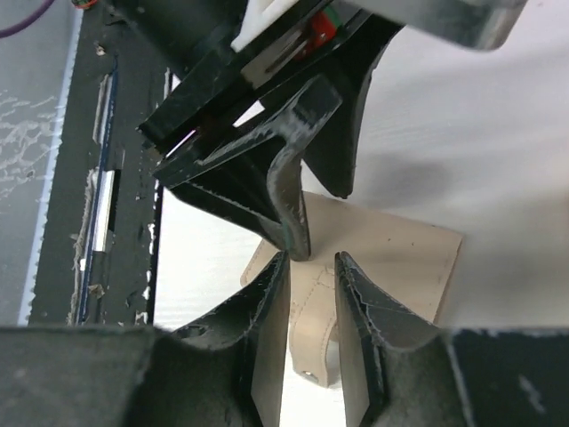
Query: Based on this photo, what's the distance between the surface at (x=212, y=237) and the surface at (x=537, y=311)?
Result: That's roughly 20.6 cm.
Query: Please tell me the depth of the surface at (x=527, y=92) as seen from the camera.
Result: Close to 21.8 cm.
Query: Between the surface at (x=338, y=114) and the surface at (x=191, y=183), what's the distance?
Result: The distance is about 7.5 cm.
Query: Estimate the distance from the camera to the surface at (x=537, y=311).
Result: That's 18.5 cm.
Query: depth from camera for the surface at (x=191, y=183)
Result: About 17.6 cm.
